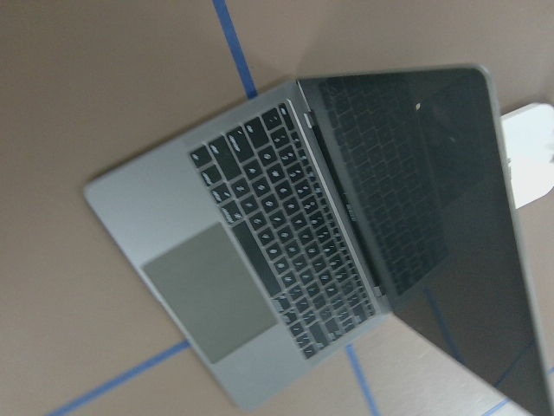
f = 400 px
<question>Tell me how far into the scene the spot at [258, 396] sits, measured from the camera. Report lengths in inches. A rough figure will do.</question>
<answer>It's 17 inches away.</answer>
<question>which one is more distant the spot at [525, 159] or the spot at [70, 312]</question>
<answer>Farther: the spot at [525, 159]</answer>
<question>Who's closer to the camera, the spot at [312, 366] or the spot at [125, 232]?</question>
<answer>Should be the spot at [125, 232].</answer>
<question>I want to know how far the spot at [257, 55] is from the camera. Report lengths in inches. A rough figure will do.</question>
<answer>Close to 14 inches.</answer>
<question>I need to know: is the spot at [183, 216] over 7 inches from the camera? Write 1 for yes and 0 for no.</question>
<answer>1</answer>
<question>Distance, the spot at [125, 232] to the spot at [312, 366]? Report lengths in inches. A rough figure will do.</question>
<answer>About 10 inches.</answer>
